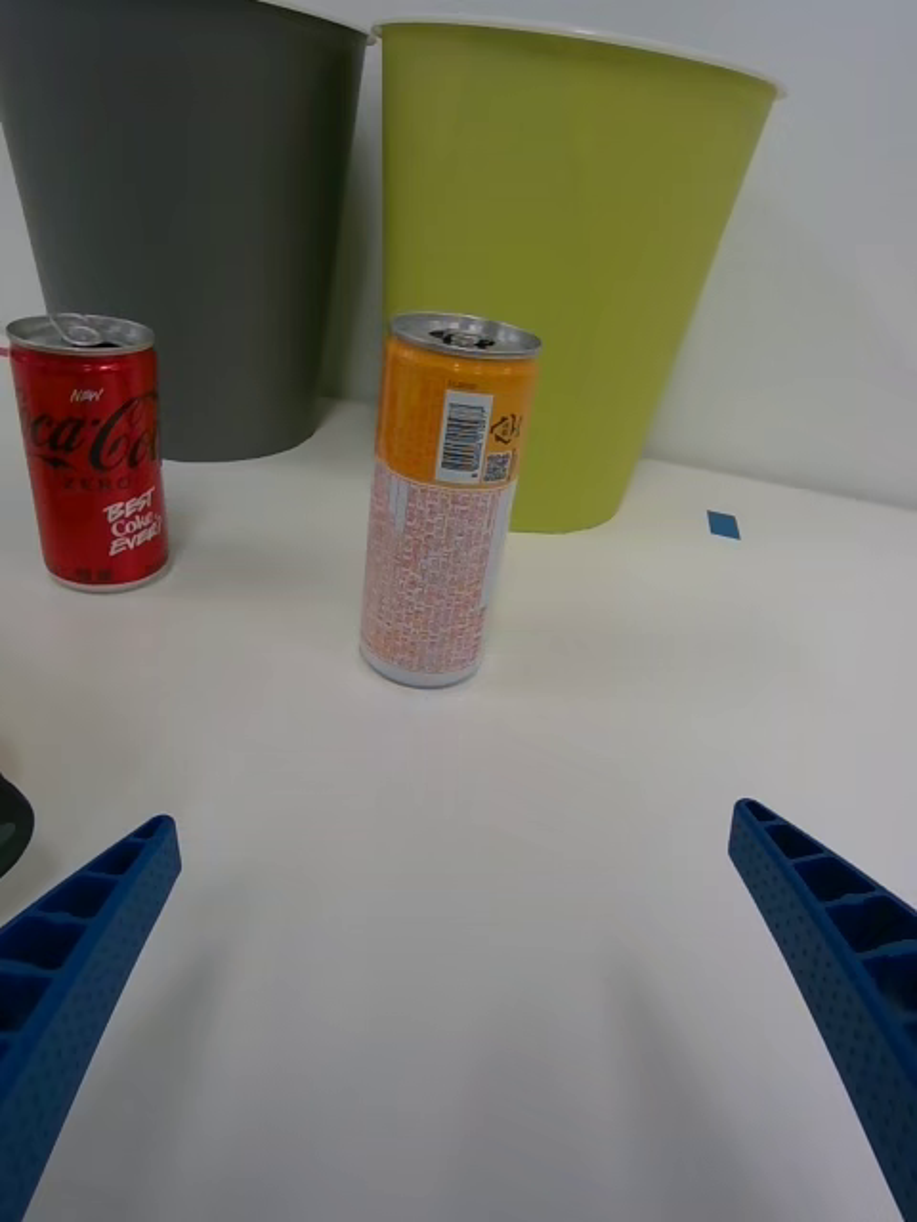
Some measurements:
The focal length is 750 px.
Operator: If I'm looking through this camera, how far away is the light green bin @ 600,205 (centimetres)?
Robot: roughly 33.2 cm
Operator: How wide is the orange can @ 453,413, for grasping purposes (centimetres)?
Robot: roughly 4.9 cm
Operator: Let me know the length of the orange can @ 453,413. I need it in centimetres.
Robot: roughly 13.8 cm
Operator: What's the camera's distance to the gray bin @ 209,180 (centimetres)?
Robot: roughly 36.5 cm
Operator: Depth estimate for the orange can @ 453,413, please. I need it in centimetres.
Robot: roughly 23.5 cm
